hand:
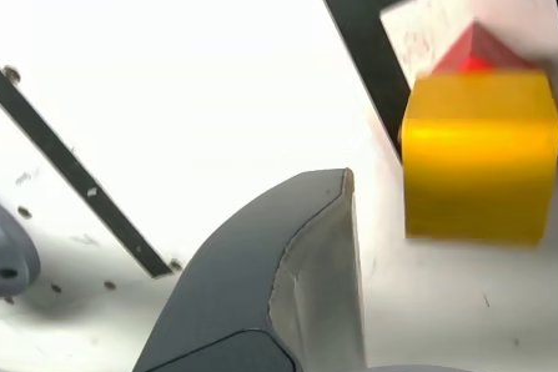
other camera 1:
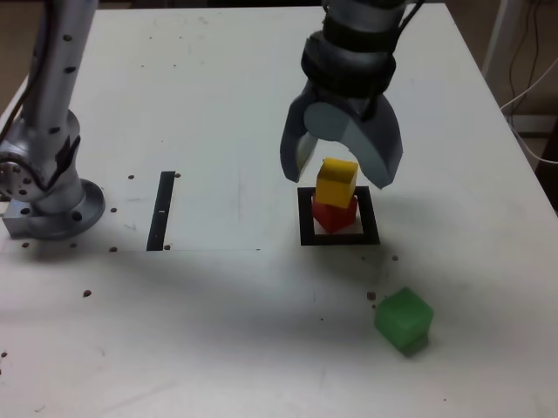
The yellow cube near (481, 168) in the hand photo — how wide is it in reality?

3.9 cm

